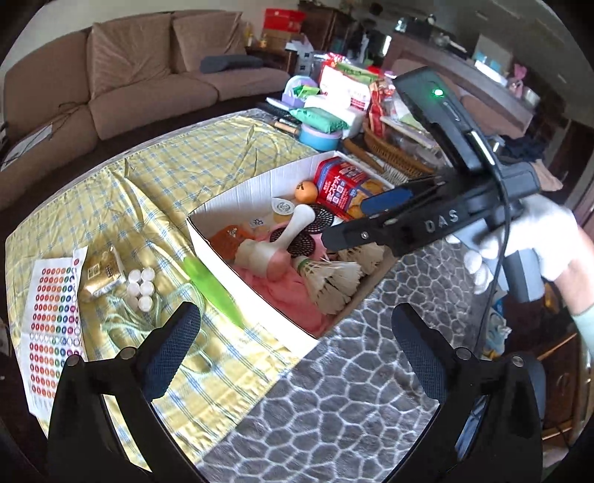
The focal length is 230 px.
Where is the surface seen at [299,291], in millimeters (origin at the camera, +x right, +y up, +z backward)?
(4, -58, -254)

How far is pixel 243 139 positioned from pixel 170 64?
1.189 metres

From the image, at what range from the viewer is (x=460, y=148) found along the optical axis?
0.105 metres

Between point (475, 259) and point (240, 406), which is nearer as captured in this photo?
point (475, 259)

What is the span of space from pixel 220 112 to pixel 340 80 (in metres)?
0.712

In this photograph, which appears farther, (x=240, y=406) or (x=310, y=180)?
(x=310, y=180)

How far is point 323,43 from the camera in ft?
5.662

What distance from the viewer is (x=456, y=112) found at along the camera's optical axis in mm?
97

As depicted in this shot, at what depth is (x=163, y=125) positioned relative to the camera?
82.1cm

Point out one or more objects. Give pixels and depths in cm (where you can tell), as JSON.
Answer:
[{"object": "blue tub", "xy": [319, 136], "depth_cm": 52.9}, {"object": "green strip", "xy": [211, 285], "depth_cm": 25.8}, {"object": "gold packet", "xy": [102, 275], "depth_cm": 20.4}, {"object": "red biscuit box", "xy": [342, 182], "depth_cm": 35.3}, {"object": "sticker sheet", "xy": [51, 315]}, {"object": "white cardboard box", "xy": [260, 178], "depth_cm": 31.6}]

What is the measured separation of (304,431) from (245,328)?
0.439 feet

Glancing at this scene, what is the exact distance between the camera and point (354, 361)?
0.780 feet

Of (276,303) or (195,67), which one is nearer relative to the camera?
(276,303)

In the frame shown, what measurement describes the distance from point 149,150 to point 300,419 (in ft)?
1.867

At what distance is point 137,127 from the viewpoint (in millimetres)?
722

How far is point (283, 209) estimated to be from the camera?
34.3cm

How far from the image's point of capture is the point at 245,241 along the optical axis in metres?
0.269

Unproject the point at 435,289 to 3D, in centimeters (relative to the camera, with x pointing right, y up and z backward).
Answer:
(23.9, -8.6, -33.2)
